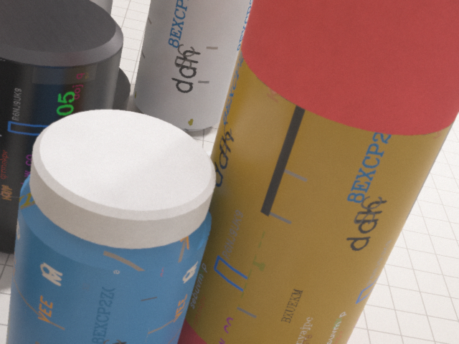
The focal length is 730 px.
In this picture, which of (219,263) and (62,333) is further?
(219,263)

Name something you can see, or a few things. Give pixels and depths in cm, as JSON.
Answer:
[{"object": "jar", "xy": [109, 231], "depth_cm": 21.1}]

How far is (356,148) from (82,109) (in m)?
0.139

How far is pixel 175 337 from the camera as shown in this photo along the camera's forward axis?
0.260 meters

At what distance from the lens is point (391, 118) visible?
0.213 m

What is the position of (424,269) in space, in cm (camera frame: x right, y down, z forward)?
(11.2, 5.6, 41.7)

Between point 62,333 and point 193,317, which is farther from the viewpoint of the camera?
point 193,317

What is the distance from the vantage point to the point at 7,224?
1.093 ft

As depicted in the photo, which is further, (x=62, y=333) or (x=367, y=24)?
(x=62, y=333)

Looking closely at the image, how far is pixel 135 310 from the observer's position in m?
0.229

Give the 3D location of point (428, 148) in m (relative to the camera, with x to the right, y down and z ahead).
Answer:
(0.062, -0.007, 0.228)

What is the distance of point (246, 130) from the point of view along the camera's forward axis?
235 millimetres

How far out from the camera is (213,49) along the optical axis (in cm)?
43.8

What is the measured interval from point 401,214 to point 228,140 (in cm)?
6.4

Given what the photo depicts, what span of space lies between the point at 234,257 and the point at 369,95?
8.0 cm

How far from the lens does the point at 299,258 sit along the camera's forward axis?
24.3cm

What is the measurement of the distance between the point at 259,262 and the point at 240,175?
0.104 ft

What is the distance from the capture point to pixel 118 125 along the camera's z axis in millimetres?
244
